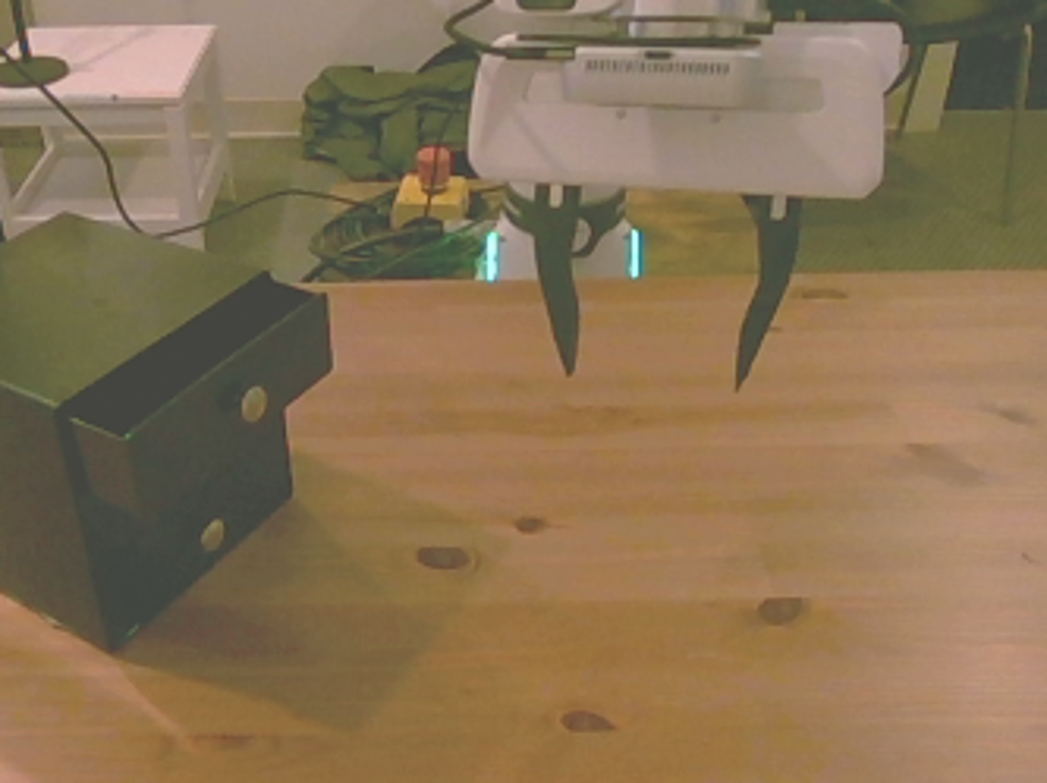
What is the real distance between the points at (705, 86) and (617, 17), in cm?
5.5
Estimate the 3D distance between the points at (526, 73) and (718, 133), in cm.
9.8
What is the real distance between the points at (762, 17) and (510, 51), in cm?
11.7
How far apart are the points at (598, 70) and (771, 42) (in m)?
0.080
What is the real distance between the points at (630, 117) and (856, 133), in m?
0.103
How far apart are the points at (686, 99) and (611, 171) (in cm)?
4.9
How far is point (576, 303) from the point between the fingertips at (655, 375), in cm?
5.6
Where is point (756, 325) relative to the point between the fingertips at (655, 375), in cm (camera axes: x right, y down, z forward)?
4.2, -2.5, -3.3
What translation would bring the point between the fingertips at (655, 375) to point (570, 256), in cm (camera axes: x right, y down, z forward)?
-4.6, -6.1, -1.0
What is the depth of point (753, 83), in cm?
57.6
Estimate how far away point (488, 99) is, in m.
0.612
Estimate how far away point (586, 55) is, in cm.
58.9
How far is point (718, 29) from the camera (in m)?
0.569
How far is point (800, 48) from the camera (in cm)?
56.3
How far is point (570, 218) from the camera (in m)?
0.623
